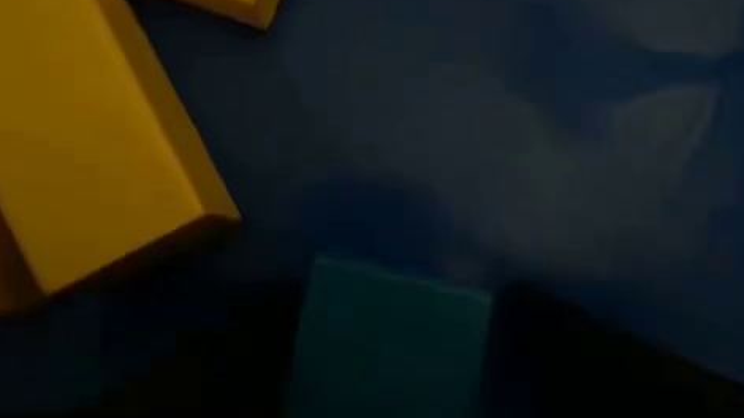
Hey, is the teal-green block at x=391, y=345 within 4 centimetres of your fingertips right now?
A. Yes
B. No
A.
